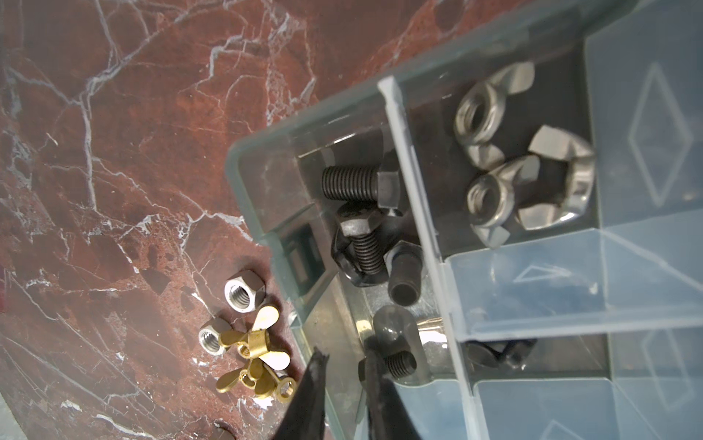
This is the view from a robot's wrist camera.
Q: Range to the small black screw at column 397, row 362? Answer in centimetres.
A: 14 centimetres.
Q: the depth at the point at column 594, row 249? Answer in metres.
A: 0.10 metres.
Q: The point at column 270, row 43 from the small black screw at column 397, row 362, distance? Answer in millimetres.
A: 175 millimetres.
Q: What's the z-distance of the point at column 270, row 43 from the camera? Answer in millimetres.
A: 125 millimetres.
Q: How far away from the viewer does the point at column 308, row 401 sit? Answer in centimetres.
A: 7 centimetres.
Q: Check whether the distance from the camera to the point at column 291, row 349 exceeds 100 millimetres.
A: Yes.
